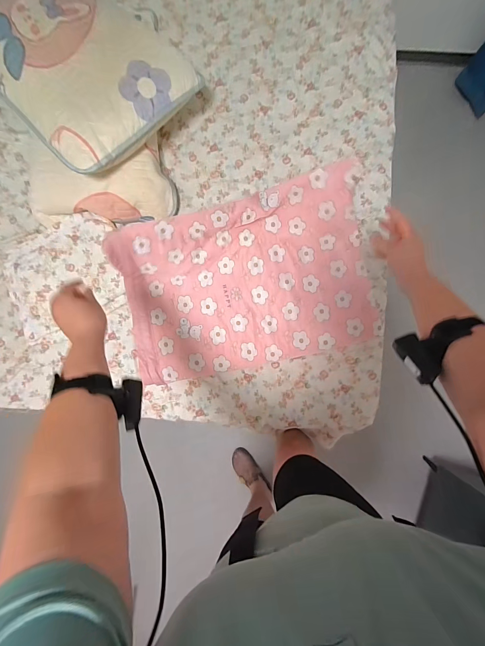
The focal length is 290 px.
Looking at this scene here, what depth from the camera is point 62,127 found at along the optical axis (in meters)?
0.687

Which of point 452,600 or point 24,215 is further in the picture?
point 24,215

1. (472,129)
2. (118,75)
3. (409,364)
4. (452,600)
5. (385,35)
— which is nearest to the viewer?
(452,600)

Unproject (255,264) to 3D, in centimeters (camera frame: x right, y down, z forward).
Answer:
(3.4, -16.0, 80.7)

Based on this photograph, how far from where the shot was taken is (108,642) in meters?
0.196

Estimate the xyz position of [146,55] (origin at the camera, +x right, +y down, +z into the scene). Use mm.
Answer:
(-226, -633, 695)

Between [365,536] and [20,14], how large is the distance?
3.961 ft

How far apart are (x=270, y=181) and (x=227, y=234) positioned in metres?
0.225

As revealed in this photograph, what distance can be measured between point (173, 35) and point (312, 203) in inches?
26.88

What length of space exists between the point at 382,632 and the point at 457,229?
4.548 ft

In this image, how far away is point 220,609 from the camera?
0.214 meters

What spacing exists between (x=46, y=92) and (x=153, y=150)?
252 millimetres

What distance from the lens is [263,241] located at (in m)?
0.810

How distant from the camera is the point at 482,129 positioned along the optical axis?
4.327 ft

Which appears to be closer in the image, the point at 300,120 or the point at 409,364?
the point at 409,364

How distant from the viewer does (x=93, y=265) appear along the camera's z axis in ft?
2.770

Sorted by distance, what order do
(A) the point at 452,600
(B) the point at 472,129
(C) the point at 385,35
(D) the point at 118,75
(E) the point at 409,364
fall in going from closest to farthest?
1. (A) the point at 452,600
2. (E) the point at 409,364
3. (D) the point at 118,75
4. (C) the point at 385,35
5. (B) the point at 472,129

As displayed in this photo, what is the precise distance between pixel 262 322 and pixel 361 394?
1.132 feet

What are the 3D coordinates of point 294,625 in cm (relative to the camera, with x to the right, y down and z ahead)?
(3.5, 20.4, 19.8)

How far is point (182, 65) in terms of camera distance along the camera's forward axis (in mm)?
729

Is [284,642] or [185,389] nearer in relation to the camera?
[284,642]

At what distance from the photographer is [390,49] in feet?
2.797

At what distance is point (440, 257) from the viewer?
49.74 inches
